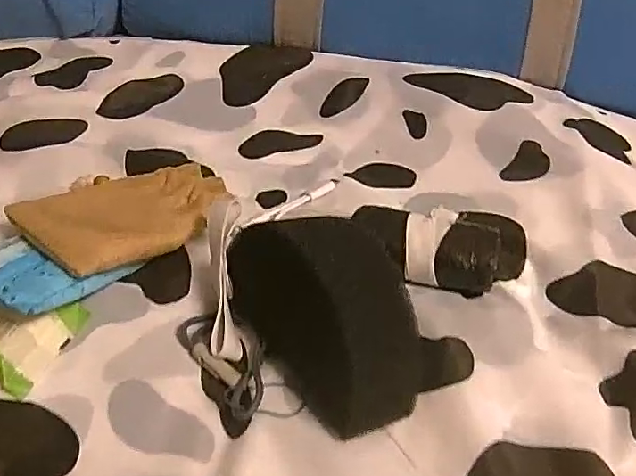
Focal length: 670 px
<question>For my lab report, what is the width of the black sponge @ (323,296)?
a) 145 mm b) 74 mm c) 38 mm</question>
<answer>b</answer>
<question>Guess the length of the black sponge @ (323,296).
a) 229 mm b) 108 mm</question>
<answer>b</answer>
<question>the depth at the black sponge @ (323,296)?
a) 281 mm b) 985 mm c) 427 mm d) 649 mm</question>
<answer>a</answer>
